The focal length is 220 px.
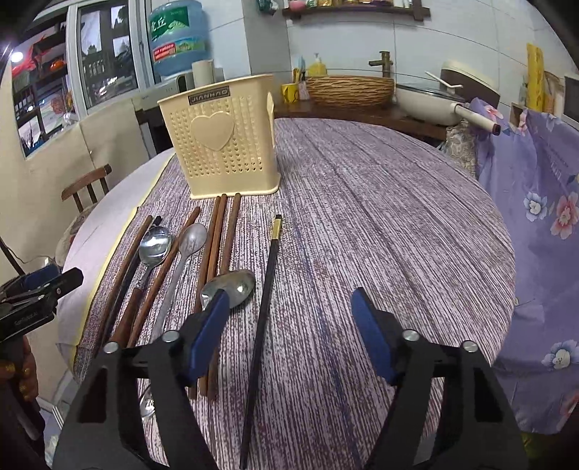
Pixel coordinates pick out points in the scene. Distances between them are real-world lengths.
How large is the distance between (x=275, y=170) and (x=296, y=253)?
0.134 meters

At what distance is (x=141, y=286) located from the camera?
7.14 inches

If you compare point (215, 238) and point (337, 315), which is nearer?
point (337, 315)

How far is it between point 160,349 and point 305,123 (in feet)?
2.076

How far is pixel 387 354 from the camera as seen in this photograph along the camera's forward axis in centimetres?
6.6

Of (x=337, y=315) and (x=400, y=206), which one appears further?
(x=400, y=206)

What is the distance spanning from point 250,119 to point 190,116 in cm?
7.7

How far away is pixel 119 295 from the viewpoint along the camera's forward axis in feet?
0.579

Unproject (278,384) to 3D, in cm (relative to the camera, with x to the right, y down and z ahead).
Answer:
(-0.7, 9.6, 11.9)

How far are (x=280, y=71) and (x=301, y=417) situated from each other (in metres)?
1.294

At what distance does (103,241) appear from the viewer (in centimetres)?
25.3

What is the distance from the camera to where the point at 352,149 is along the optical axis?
1.301ft

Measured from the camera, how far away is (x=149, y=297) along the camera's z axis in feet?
0.559

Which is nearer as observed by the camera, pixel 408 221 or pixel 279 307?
pixel 279 307

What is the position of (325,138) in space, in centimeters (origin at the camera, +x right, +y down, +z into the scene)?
(7.9, -21.3, 46.2)

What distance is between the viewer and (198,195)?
0.303 metres

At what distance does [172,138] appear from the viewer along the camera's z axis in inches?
9.48

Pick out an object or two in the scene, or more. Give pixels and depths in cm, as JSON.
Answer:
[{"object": "round table", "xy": [398, 224], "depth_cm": 22.4}, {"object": "black chopstick", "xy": [266, 300], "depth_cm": 16.6}, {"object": "cream holder", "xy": [220, 141], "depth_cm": 24.4}]
